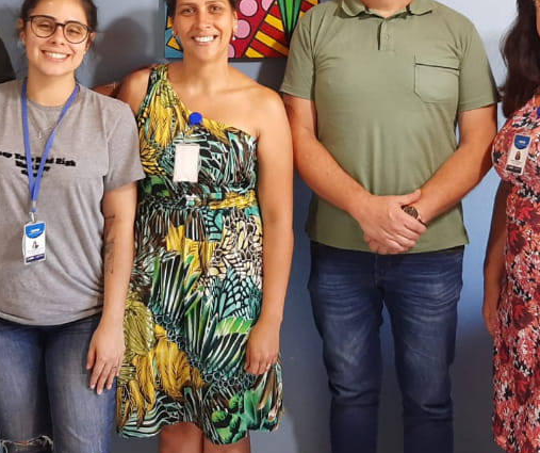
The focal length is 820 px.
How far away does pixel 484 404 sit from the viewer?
274cm

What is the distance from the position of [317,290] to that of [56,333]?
749 mm

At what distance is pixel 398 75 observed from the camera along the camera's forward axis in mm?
2229

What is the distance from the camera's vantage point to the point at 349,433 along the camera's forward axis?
8.06ft

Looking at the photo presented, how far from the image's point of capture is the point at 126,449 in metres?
2.63

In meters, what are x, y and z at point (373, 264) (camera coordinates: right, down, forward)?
(0.29, 0.11, 2.33)

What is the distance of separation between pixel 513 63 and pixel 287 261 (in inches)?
31.3

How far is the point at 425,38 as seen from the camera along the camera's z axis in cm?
224

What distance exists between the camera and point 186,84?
7.02 feet

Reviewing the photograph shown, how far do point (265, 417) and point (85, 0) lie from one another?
1.17 meters

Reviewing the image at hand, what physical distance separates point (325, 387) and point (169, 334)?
2.47ft

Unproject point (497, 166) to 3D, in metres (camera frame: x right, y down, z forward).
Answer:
(0.58, -0.15, 2.08)

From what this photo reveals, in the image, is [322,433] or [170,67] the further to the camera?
[322,433]

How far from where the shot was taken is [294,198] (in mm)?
2576

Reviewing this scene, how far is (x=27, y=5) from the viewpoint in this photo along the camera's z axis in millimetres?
1971

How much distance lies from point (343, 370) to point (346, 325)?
0.45 ft

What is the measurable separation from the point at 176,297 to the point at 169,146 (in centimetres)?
39

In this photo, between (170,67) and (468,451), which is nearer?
(170,67)

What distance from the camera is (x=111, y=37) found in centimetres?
247

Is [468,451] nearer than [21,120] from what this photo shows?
No

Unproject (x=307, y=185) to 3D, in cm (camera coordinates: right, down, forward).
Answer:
(11, -12, 251)
